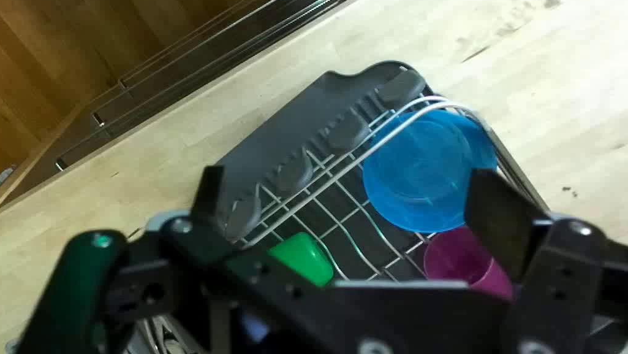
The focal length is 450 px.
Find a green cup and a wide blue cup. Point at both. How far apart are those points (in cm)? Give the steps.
Green cup: pixel (302, 257), depth: about 46.0 cm
Wide blue cup: pixel (418, 167), depth: about 47.2 cm
Offset in the image plane: about 15.3 cm
Depth offset = 47.2 - 46.0 = 1.2 cm
Total distance = sqrt(offset in the image plane^2 + depth offset^2) = sqrt(15.3^2 + 1.2^2) = 15.3 cm
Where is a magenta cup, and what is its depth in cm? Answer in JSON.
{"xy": [462, 259], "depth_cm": 53.3}
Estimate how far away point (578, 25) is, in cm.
48.1
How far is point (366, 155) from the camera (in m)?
0.393
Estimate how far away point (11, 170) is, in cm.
150.4
